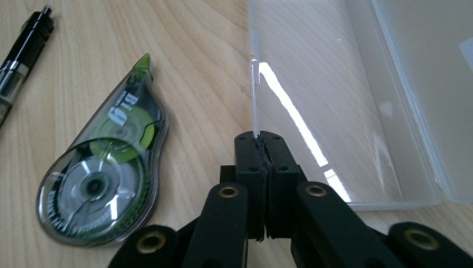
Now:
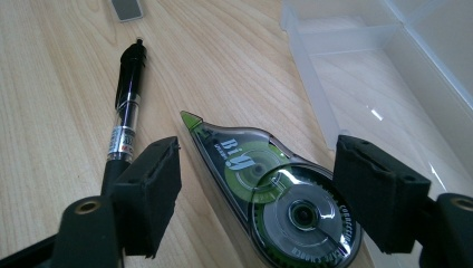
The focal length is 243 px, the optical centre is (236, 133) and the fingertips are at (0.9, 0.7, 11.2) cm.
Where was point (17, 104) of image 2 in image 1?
out of view
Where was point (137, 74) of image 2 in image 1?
[30, 43]
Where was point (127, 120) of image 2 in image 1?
[4, 88]
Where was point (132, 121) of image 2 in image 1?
[10, 90]
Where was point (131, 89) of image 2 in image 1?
[17, 58]
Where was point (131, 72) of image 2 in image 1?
[24, 40]
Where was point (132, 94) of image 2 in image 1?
[17, 62]
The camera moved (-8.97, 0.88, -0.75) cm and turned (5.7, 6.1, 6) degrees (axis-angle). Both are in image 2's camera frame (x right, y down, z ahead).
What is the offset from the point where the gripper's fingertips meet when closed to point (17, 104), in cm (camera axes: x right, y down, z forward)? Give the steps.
In image 1: out of view, so can't triangulate
Depth by eye: about 14.7 cm
Right of the camera: about -13.4 cm
Down from the camera: about -1.8 cm
From the fingertips = (right, down, depth) - fingertips = (-13.4, -1.8, 14.7) - (0.9, 0.7, 11.2) = (-14.3, -2.5, 3.5) cm
Between the fingers? no
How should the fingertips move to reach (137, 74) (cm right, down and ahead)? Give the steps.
In image 1: (30, 43)
Lens distortion: small
Without the rotation = (30, 43) rotated by (-5.7, -6.1, -6) degrees = (-20, 86)
Parallax in x = -20 - 137 = -157 px
Pixels from centre = -20 - 236 = -256 px
Depth = (focal length * move right - pixels from centre * move ahead) / parallax = (243 * (-8.97) - (-256) * (-0.75)) / (-157) = (-2179.71 - 192) / (-157) = -2371.71 / (-157) = 15.1 cm
Right of the camera = (x - centre x) * depth / focal length = (137 - 236) * 15.1 / 243 = -6.2 cm
Down from the camera = (y - centre y) * depth / focal length = (74 - 133) * 15.1 / 243 = -3.7 cm
From the fingertips = (right, down, depth) - fingertips = (-6.2, -3.7, 15.1) - (0.9, 0.7, 11.2) = (-7.1, -4.4, 3.9) cm
Between the fingers? no
